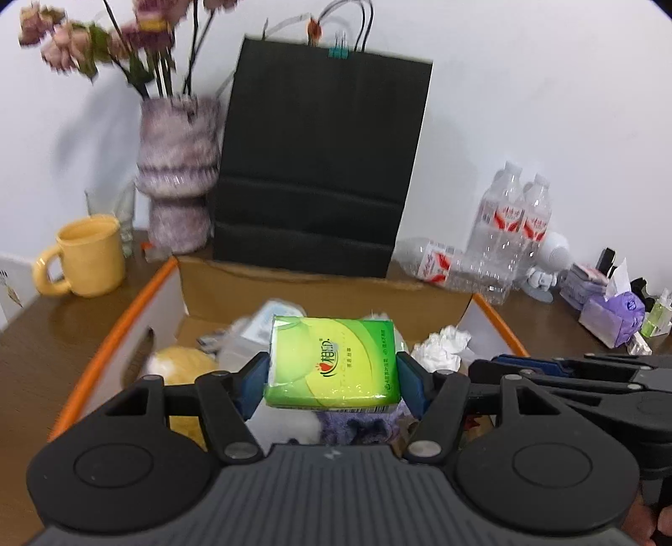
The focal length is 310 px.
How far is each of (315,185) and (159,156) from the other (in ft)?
0.730

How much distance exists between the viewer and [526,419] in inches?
2.46

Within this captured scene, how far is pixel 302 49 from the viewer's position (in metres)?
0.322

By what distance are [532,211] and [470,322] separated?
295mm

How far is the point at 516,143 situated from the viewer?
18.00 inches

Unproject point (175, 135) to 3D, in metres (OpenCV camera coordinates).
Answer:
(-0.213, -0.196, 0.351)

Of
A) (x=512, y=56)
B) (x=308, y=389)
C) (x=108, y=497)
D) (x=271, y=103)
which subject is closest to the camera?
(x=108, y=497)

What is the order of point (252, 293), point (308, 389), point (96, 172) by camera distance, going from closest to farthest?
1. point (308, 389)
2. point (252, 293)
3. point (96, 172)

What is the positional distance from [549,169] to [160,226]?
0.698 meters

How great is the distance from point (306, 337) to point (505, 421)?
3.92 inches

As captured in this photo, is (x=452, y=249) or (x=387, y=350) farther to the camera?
(x=452, y=249)

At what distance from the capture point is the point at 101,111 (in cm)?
42.3

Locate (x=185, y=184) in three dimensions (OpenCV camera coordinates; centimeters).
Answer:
(-20.8, -13.5, 38.9)

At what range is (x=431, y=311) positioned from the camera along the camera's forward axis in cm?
33.7

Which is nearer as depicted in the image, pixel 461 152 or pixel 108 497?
pixel 108 497

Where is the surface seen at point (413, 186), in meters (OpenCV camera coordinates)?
(0.137, -0.163, 0.508)

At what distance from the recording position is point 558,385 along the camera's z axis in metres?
0.104

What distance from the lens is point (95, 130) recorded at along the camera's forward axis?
0.439 m

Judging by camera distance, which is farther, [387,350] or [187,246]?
[187,246]

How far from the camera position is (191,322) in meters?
0.313

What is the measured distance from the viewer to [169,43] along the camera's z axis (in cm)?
25.5

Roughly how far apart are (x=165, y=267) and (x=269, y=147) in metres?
0.206

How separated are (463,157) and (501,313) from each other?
0.270 meters
